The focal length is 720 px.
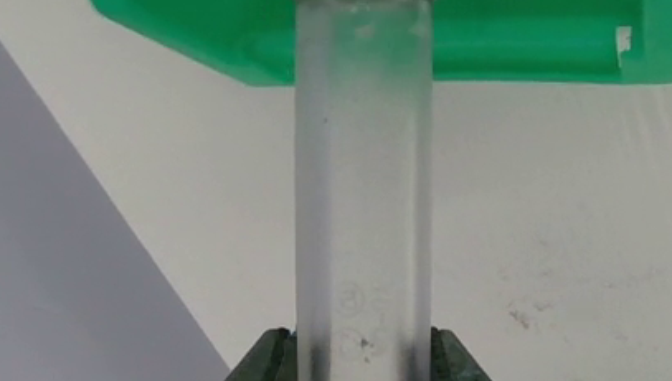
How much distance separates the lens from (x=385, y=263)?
0.418 ft

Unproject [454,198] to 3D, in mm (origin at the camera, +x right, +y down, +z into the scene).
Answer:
(42, 3, 251)

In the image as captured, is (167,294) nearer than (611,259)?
No

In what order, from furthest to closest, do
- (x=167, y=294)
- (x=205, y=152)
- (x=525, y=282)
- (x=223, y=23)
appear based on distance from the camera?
(x=167, y=294)
(x=205, y=152)
(x=525, y=282)
(x=223, y=23)

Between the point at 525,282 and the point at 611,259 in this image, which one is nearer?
the point at 611,259

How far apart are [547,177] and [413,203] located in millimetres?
115

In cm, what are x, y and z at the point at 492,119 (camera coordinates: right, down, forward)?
(5.0, -2.2, 22.8)

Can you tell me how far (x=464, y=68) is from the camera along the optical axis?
0.184 meters

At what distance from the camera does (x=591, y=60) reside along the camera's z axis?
16.7 centimetres

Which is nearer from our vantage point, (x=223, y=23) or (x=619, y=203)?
(x=223, y=23)

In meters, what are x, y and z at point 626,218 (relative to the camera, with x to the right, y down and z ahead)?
(0.094, 0.009, 0.225)

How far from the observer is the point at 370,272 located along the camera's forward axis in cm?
12.8

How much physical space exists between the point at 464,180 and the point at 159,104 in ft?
0.412

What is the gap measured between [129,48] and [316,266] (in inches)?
7.16

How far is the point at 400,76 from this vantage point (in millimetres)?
129

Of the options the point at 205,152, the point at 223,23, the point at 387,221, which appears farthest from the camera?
the point at 205,152

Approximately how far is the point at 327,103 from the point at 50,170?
0.263m

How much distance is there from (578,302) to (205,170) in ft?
0.511

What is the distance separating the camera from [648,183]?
21.5 cm

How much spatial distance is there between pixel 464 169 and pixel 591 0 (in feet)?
0.307

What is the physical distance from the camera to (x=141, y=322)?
0.381 meters

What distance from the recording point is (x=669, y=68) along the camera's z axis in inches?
6.01

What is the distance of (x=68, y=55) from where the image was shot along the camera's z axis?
11.76 inches
